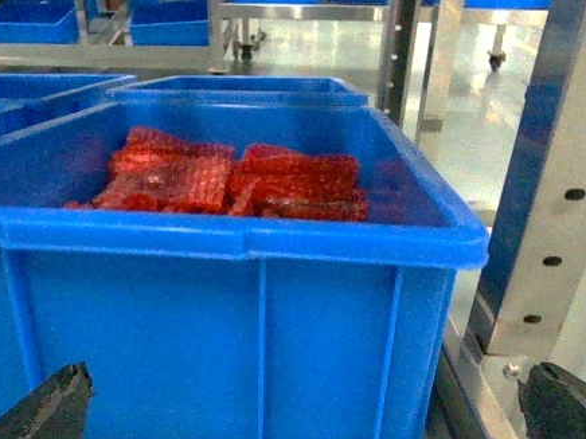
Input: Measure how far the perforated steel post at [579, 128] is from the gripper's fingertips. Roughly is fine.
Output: 293 millimetres
